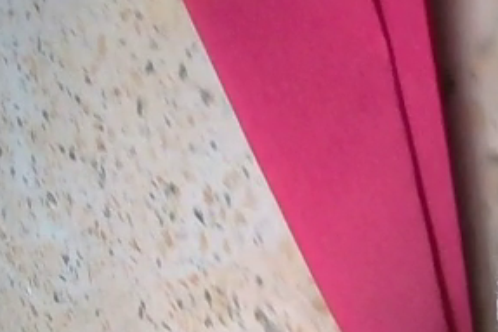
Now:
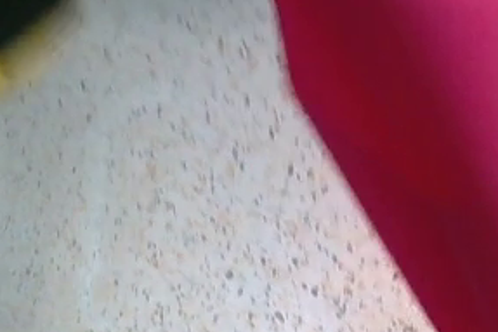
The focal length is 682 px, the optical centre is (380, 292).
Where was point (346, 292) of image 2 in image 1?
[100, 148]
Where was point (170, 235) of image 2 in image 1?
out of view
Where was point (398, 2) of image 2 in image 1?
out of view
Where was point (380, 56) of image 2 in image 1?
out of view
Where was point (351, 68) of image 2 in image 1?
out of view
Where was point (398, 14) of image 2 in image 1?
out of view
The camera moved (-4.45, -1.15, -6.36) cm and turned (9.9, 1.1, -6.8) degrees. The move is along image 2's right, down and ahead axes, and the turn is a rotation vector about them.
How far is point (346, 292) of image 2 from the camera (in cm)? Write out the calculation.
In image 1: (100, 148)
Lens distortion: small
Without the rotation = (100, 148) rotated by (-9.9, -1.1, 6.8) degrees = (104, 235)
Shift in x = 104 - 346 = -242 px
Pixels from centre = 104 - 380 = -276 px
Depth = (focal length * move right - pixels from centre * move ahead) / shift = (682 * (-4.45) - (-276) * (-6.36)) / (-242) = (-3034.9 - 1755.36) / (-242) = -4790.26 / (-242) = 19.8 cm
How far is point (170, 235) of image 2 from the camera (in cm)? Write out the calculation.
In image 1: out of view, so can't triangulate
Depth ~ 26.4 cm
